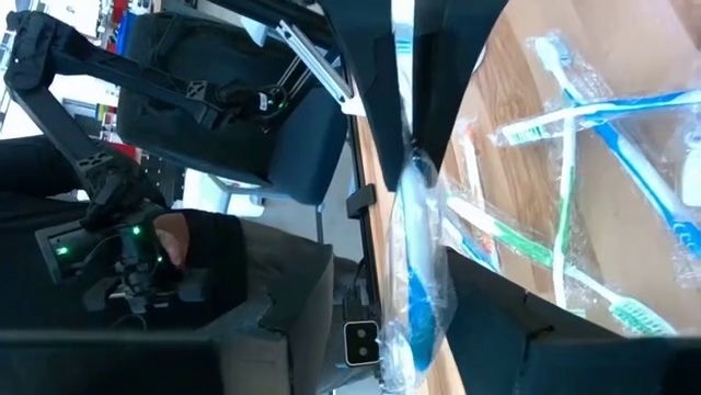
Across and up/down, how far is the toothbrush @ column 641, row 322 from where the TCP is pointing? Measure in inches. Answer in a sentence.
Shift it 6.4 inches right and 3.4 inches down.

